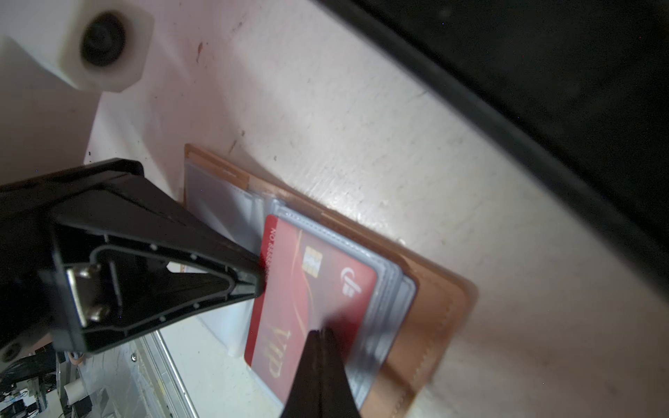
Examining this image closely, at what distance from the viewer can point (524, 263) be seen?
65 mm

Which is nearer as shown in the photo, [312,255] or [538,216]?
[538,216]

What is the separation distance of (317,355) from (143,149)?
0.670 feet

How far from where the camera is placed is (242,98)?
0.381 feet

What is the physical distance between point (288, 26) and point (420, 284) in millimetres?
106

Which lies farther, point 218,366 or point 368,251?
point 218,366

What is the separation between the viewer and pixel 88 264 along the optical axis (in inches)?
3.53

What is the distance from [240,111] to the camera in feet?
0.388

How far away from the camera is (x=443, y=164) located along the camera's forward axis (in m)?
0.072

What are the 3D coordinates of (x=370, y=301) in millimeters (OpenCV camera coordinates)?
(18, 32, 86)

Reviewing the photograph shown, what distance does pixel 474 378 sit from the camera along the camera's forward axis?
77 millimetres

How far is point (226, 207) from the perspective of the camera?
5.18 inches

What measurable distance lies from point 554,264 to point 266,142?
0.110m

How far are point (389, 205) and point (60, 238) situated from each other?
118 mm

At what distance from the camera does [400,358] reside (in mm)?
87

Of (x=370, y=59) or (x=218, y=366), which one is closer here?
(x=370, y=59)

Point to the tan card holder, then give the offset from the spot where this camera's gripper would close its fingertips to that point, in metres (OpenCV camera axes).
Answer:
(434, 307), offset (0.039, -0.019, -0.015)

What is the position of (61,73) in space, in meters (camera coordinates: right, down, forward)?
(-0.084, -0.041, 0.075)
